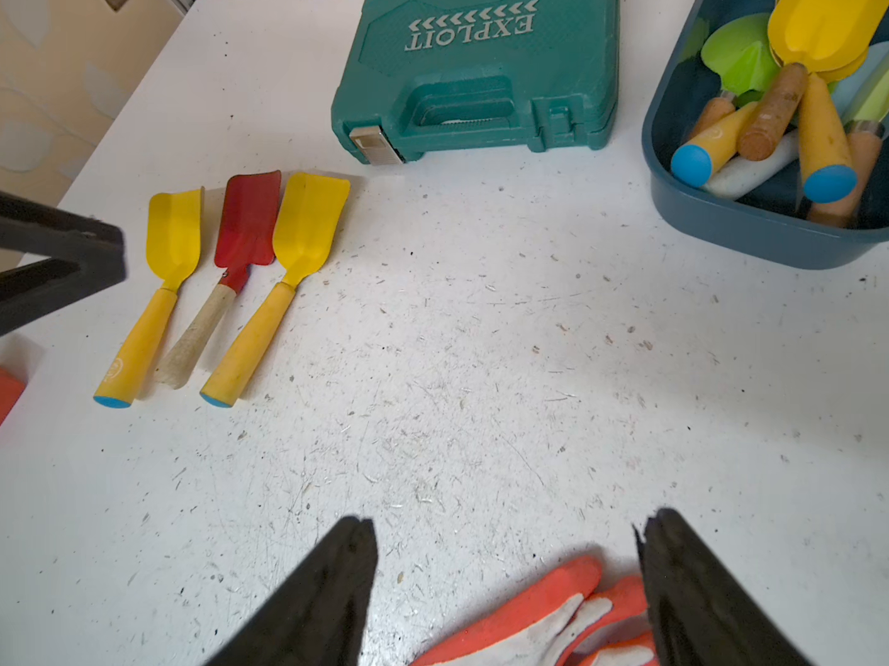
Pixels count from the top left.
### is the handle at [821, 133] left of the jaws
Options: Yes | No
No

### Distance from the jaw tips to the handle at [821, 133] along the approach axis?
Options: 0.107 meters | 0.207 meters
0.207 meters

